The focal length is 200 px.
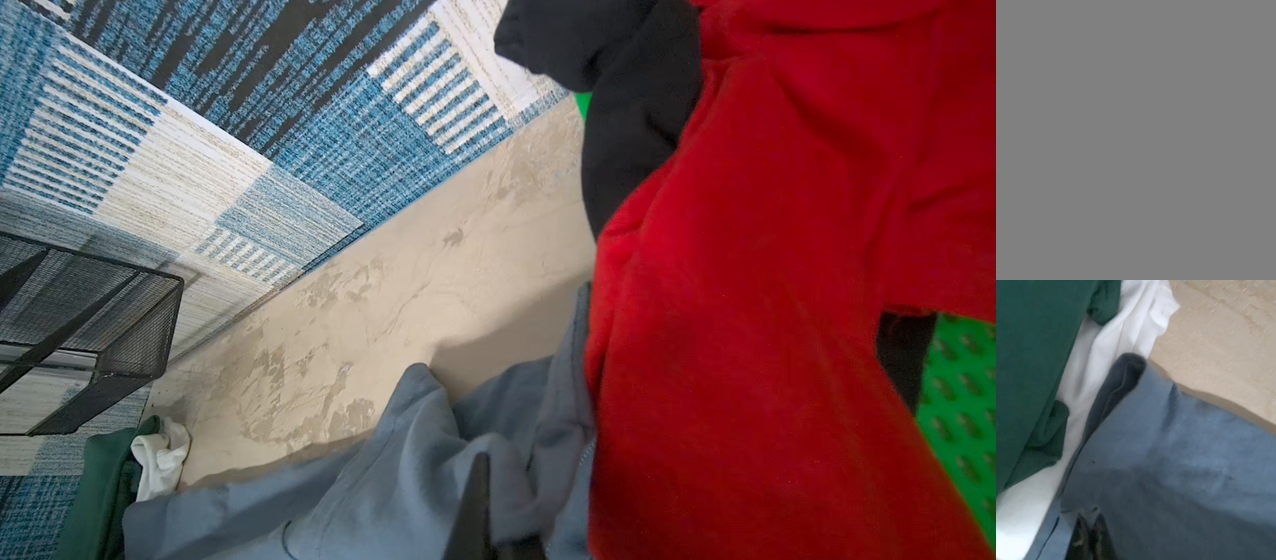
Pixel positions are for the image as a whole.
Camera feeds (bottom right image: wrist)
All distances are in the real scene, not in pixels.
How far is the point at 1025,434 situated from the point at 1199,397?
12.7cm

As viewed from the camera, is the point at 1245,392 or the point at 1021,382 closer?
the point at 1021,382

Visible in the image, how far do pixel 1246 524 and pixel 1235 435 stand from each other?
6.0 cm

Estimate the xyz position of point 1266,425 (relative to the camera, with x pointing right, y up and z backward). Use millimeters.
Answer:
(95, -3, -182)

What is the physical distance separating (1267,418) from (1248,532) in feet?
0.259

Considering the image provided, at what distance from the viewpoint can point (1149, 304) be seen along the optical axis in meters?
0.128

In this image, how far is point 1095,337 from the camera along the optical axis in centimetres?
11.9

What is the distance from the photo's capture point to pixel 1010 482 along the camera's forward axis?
0.093 metres

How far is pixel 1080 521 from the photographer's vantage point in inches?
3.29

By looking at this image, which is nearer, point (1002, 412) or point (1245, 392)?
point (1002, 412)

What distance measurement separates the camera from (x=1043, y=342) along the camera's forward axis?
0.091 m

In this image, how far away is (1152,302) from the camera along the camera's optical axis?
131mm

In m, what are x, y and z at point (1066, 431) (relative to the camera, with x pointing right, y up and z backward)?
(-0.043, -0.007, -0.120)

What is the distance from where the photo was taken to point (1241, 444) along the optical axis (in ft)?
0.549

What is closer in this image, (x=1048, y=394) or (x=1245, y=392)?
(x=1048, y=394)

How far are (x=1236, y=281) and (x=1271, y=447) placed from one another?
0.410 ft

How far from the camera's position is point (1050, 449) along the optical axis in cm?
10.9
